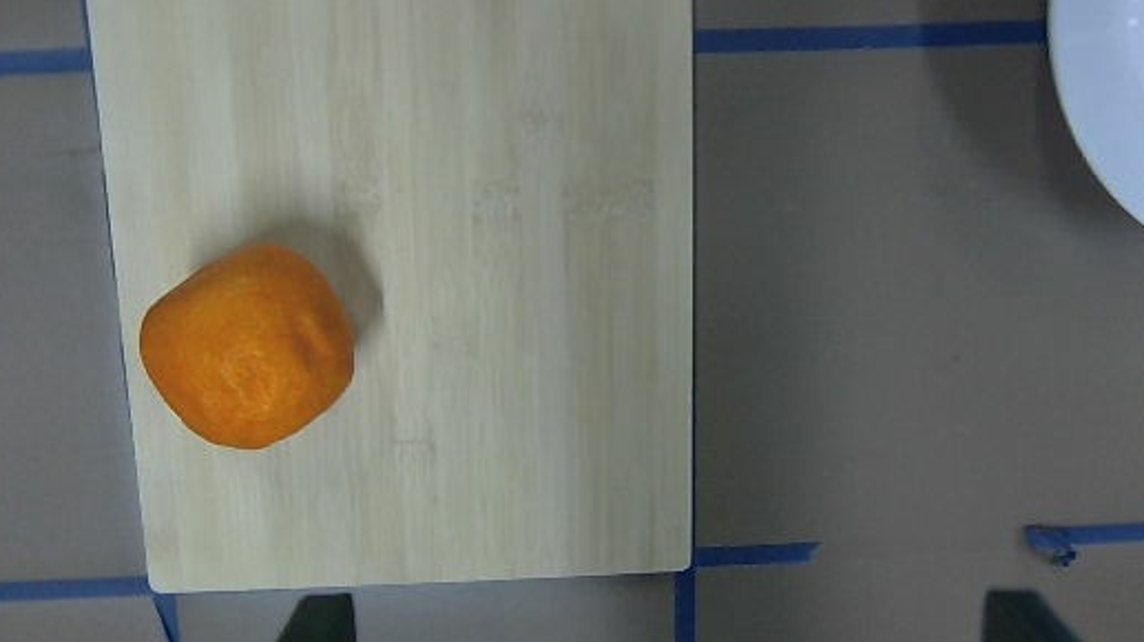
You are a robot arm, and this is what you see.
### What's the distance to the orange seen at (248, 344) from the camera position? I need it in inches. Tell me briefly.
The depth of the orange seen at (248, 344) is 13.2 in.

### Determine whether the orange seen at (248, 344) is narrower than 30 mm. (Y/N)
N

